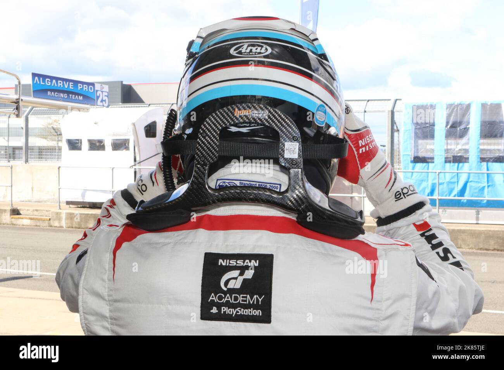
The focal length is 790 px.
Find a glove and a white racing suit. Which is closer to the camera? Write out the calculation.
Glove: at (374, 171), depth ≈ 133.7 cm
White racing suit: at (264, 274), depth ≈ 106.9 cm
Comparison: 106.9 < 133.7
Closer: white racing suit
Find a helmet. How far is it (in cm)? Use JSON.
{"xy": [258, 119], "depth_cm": 117.8}
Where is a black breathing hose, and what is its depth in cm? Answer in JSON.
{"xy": [168, 158], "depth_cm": 137.7}
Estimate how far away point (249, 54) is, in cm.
125.5
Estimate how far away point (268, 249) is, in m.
1.08
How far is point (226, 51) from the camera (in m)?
1.27
